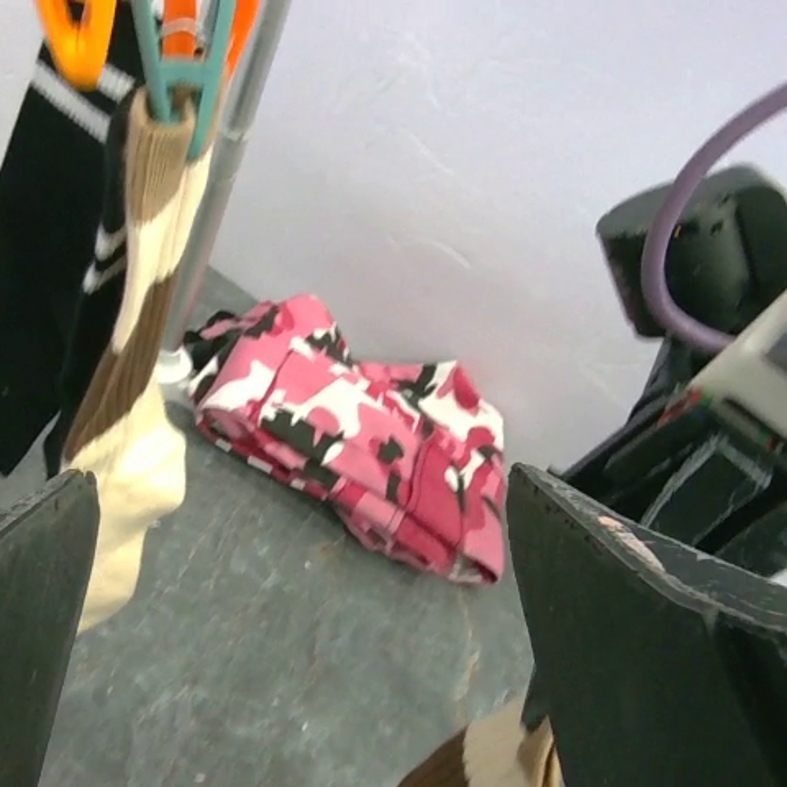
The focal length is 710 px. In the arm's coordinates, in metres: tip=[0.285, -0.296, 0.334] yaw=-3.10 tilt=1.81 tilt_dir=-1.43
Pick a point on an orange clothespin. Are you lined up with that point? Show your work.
Orange clothespin: pixel (79, 40)
Where the gripper would land if it went straight down: below the picture
Offset right in the picture ≈ -0.077 m
Offset up in the picture ≈ 0.082 m
Picture right, in the arm's axes = (cos(yaw), sin(yaw)) = (cos(-3.10), sin(-3.10)) = (-0.999, -0.042)
Picture up, in the arm's axes = (-sin(yaw), cos(yaw)) = (0.042, -0.999)
Move = offset right · picture right + offset up · picture up = -0.077 · (-0.999, -0.042) + 0.082 · (0.042, -0.999) = (0.080, -0.079) m
Goal = tip + move = (0.285, -0.296) + (0.080, -0.079) = (0.365, -0.375) m
Length of the move = √(0.080² + (-0.079)²) = 0.112 m
Lined up (within 0.02 m)? 0.112 ≥ 0.02, so no
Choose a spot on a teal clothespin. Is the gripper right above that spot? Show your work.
Teal clothespin: pixel (169, 72)
Where the gripper would land if it went straight down: below the picture
Offset right in the picture ≈ -0.056 m
Offset up in the picture ≈ 0.097 m
Picture right, in the arm's axes = (cos(yaw), sin(yaw)) = (cos(-3.10), sin(-3.10)) = (-0.999, -0.042)
Picture up, in the arm's axes = (-sin(yaw), cos(yaw)) = (0.042, -0.999)
Move = offset right · picture right + offset up · picture up = -0.056 · (-0.999, -0.042) + 0.097 · (0.042, -0.999) = (0.060, -0.095) m
Goal = tip + move = (0.285, -0.296) + (0.060, -0.095) = (0.345, -0.391) m
Length of the move = √(0.060² + (-0.095)²) = 0.112 m
Lined up (within 0.02 m)? 0.112 ≥ 0.02, so no
